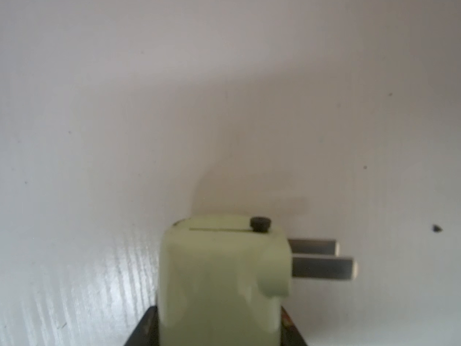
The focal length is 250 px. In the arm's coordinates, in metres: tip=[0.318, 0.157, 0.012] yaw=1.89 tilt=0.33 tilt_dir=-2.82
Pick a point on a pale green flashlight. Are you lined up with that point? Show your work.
Pale green flashlight: at (220, 310)
Where the gripper would land: (217, 323)
Offset right in the picture: about 0.000 m
Offset up in the picture: about 0.020 m
Picture right, in the arm's axes = (cos(yaw), sin(yaw)) = (cos(1.89), sin(1.89)) = (-0.314, 0.949)
Picture up, in the arm's axes = (-sin(yaw), cos(yaw)) = (-0.949, -0.314)
Move = offset right * picture right + offset up * picture up = 0.000 * (-0.314, 0.949) + 0.020 * (-0.949, -0.314) = (-0.019, -0.006) m
Target = tip + move = (0.318, 0.157) + (-0.019, -0.006) = (0.299, 0.151) m
Distance to move = sqrt((-0.019)^2 + (-0.006)^2) = 0.01992 m
Lined up (within 0.02 m)? 0.01992 < 0.02, so yes
